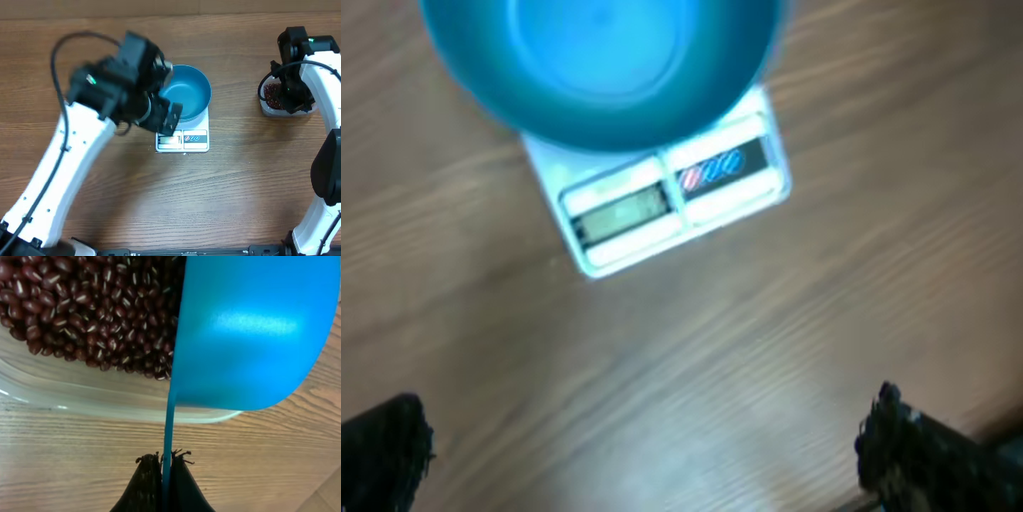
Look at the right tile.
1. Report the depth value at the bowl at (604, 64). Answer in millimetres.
272 mm.
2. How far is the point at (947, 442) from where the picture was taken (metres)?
Its depth is about 0.077 m.
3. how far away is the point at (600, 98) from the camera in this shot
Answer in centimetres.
27.2 cm.
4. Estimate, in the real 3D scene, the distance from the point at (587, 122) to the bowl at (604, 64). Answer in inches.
Approximately 1.7 in.
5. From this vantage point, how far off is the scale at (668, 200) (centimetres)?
The scale at (668, 200) sits about 30.3 cm away.
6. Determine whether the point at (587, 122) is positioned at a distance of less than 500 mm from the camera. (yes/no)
yes
